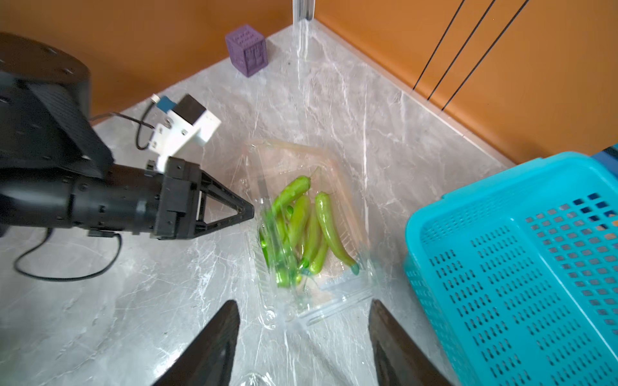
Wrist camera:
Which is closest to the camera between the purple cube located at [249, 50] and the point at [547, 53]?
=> The point at [547, 53].
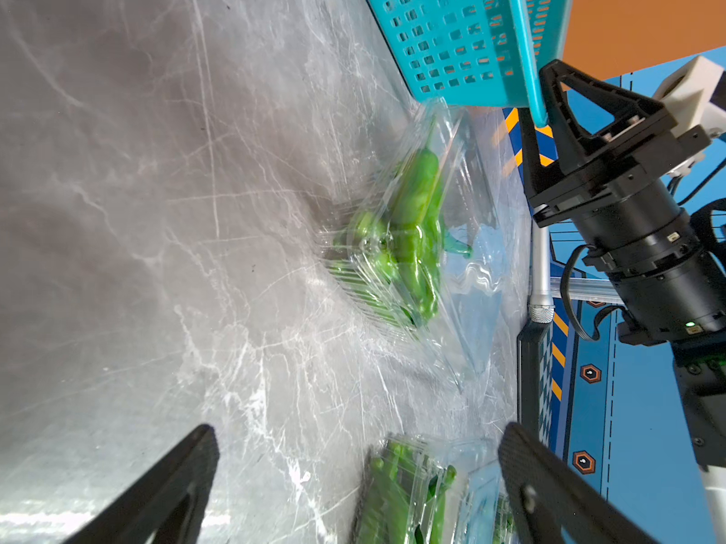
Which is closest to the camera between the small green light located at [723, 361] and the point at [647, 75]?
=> The small green light located at [723, 361].
